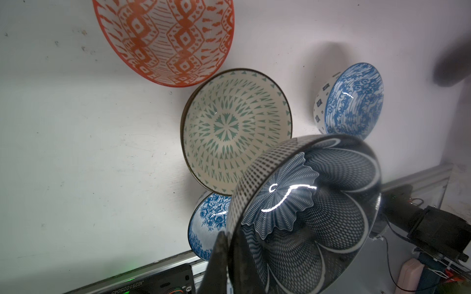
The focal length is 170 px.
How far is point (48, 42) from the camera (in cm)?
16.5
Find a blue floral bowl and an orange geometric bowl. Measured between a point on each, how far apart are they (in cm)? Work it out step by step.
Blue floral bowl: pixel (349, 99), depth ≈ 28.9 cm
Orange geometric bowl: pixel (170, 38), depth ≈ 19.1 cm
Offset across the image ≈ 27.9 cm
Depth offset = 28.9 − 19.1 = 9.8 cm
Straight-line distance = √(offset across the image² + depth offset²) = √(27.9² + 9.8²) = 29.6 cm
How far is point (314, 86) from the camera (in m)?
0.281
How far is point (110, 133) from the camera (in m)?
0.202
